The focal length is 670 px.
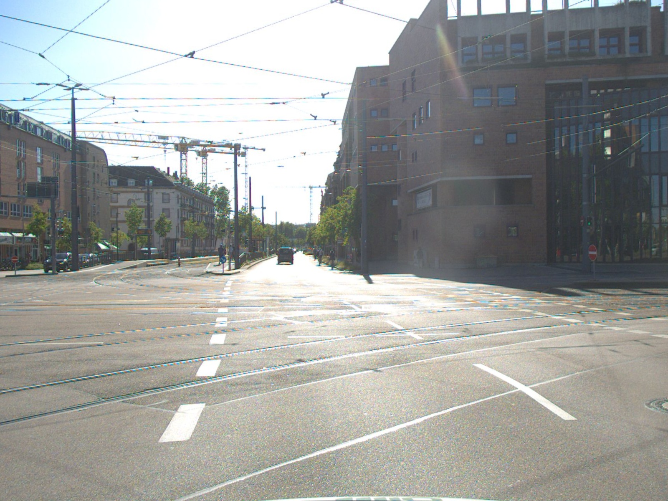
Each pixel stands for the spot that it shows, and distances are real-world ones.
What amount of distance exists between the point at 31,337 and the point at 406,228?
54.1 metres

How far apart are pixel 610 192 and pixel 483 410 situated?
45.0 metres

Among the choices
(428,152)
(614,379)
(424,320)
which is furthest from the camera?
(428,152)

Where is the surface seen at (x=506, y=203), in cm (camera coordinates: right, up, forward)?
(1594, 411, 6175)

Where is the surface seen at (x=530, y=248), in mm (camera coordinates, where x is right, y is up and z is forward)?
(14585, 136, 49631)

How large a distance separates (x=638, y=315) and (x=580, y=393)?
8.85 metres

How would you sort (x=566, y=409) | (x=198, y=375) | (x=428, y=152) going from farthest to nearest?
(x=428, y=152) → (x=198, y=375) → (x=566, y=409)

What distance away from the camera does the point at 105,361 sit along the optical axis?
10.0 m

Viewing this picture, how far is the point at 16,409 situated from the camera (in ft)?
23.8

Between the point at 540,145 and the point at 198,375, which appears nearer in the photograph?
the point at 198,375

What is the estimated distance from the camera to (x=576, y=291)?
22.1 metres

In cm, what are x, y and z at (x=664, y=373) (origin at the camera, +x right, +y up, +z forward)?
(391, -139, 789)

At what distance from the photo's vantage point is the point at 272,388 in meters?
7.84

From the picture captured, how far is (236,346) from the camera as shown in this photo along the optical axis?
37.2 feet

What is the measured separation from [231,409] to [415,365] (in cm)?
299

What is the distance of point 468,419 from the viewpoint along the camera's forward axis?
607 centimetres

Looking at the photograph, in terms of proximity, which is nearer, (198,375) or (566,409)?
(566,409)

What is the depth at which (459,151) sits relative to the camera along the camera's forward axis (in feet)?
166

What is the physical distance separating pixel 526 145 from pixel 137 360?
144 feet

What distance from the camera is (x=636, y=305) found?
16.7 metres

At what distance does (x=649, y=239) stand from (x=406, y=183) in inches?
996

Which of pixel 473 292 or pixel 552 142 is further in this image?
pixel 552 142

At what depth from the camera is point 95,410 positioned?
281 inches
